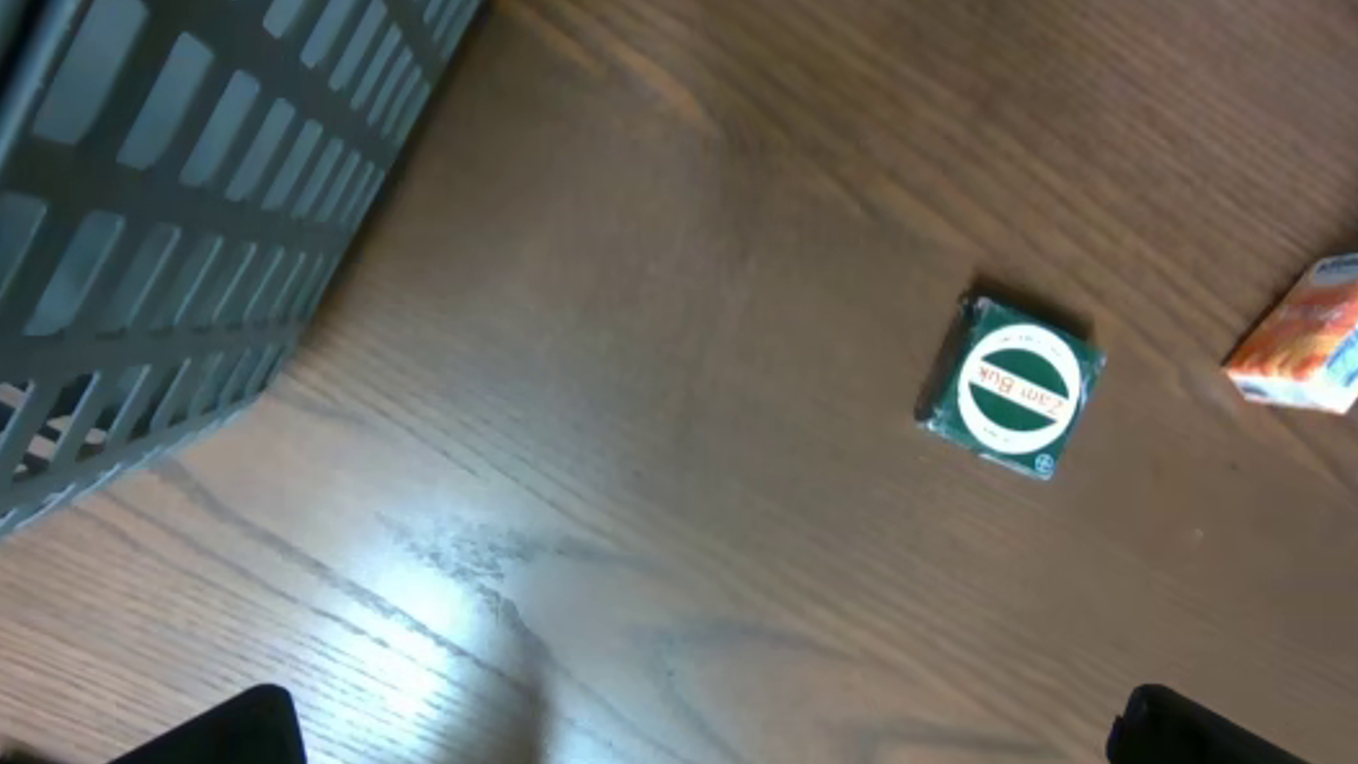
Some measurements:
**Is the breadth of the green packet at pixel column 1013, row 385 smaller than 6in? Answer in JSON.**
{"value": true}

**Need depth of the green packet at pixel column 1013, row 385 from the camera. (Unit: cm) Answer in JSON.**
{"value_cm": 36.1}

